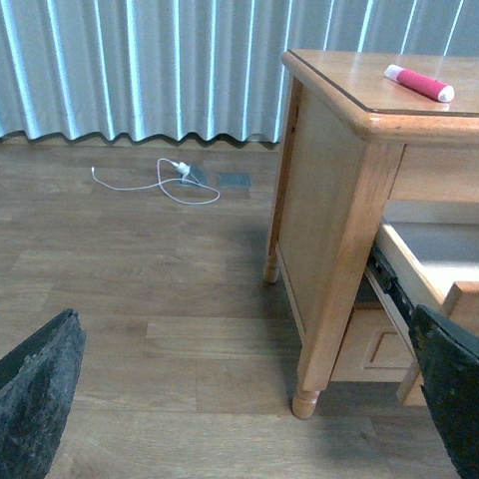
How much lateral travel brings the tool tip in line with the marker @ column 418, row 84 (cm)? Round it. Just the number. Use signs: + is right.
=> 22
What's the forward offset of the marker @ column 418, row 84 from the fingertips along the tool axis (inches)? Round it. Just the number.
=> 15
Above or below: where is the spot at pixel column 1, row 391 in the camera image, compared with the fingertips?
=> below
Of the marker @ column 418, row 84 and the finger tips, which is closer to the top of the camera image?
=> the marker @ column 418, row 84
